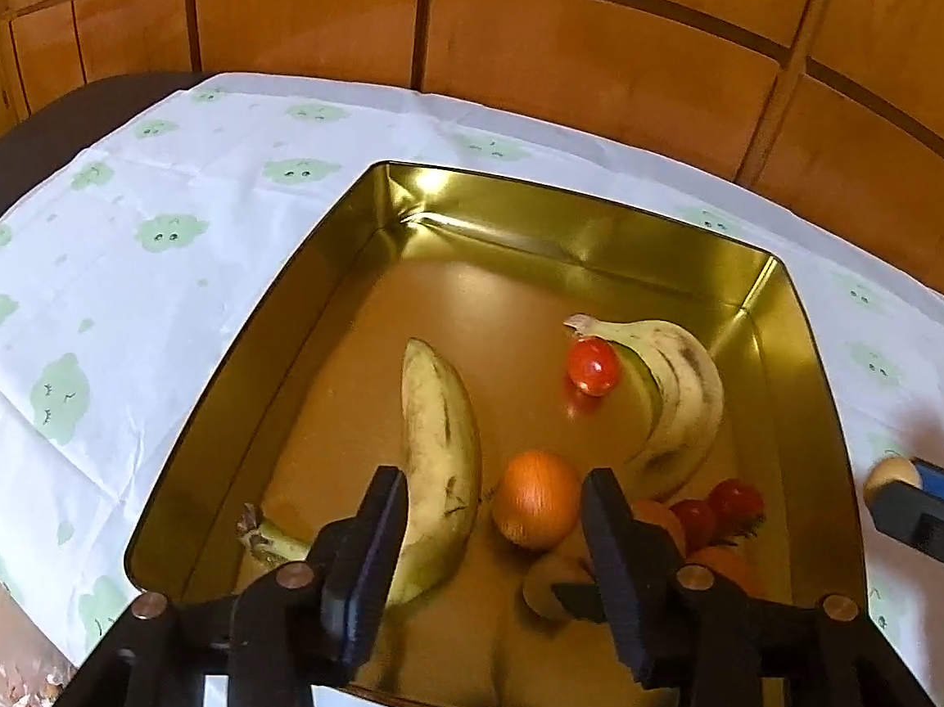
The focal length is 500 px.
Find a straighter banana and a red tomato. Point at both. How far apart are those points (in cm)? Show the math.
Straighter banana: at (444, 448), depth ≈ 19.4 cm
Red tomato: at (593, 368), depth ≈ 24.3 cm
Difference across the image ≈ 7.4 cm
Depth difference = 24.3 − 19.4 = 4.9 cm
Total distance = √(difference across the image² + depth difference²) = √(7.4² + 4.9²) = 8.9 cm
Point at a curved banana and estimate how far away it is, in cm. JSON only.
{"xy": [677, 407], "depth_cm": 23.2}
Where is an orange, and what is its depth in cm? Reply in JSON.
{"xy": [538, 497], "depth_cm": 18.5}
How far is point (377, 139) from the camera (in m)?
0.416
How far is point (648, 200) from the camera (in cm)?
40.9
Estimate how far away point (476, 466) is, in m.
0.198
